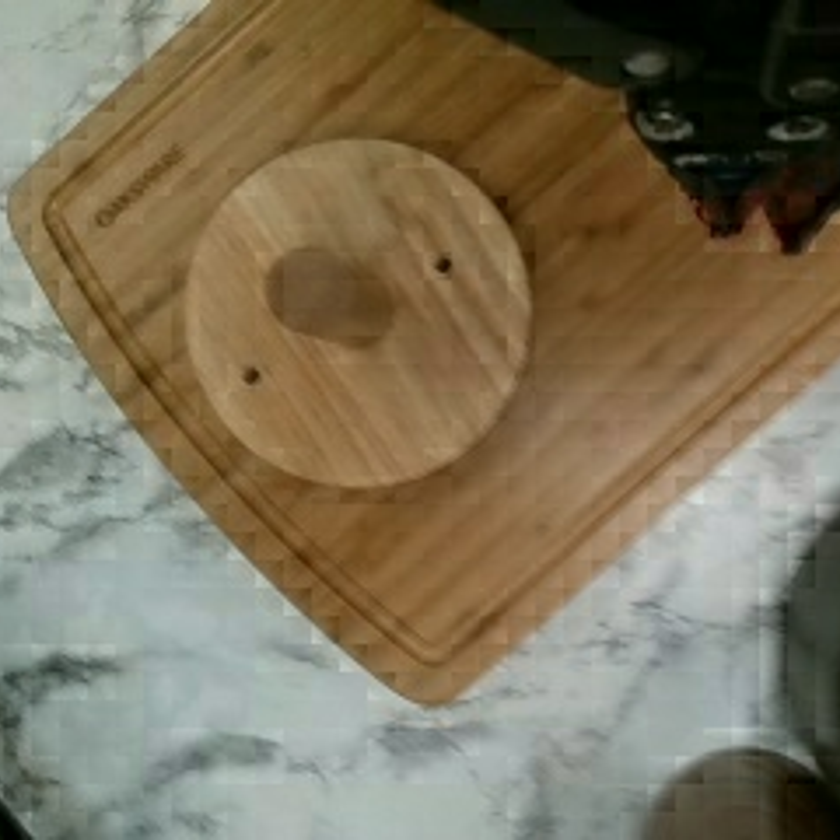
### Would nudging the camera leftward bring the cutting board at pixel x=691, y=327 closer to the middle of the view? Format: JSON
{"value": "no"}

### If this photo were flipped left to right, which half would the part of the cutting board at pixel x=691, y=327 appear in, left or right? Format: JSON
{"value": "left"}

